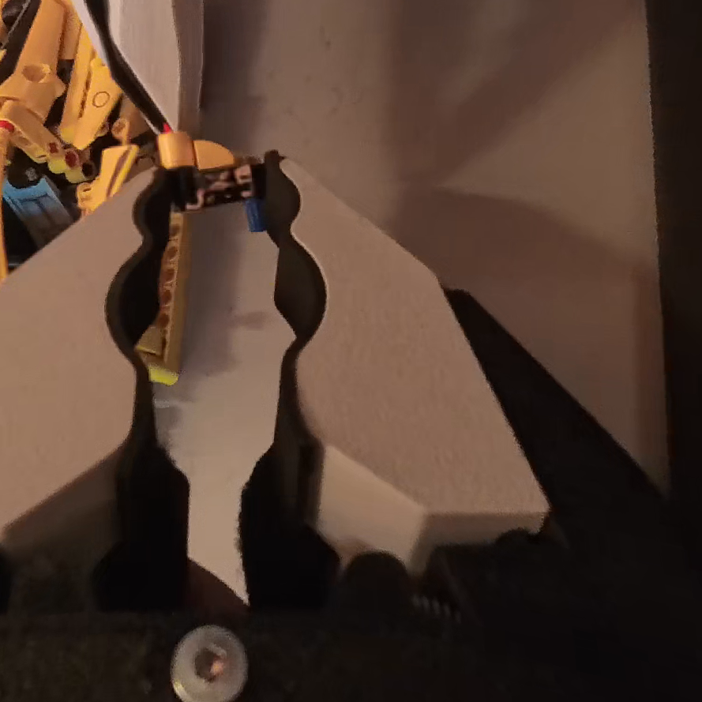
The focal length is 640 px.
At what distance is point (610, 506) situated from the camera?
3.03 inches

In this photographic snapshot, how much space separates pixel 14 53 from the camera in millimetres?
182

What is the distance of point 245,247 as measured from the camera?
20.4 centimetres

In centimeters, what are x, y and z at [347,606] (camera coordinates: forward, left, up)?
(6.4, 0.1, -2.2)

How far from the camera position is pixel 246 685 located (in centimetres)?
5.6

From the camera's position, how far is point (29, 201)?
200mm

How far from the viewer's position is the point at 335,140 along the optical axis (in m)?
0.198

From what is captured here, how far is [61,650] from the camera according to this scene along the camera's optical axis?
53 mm

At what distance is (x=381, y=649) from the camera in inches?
2.29

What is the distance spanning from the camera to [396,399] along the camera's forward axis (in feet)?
0.271
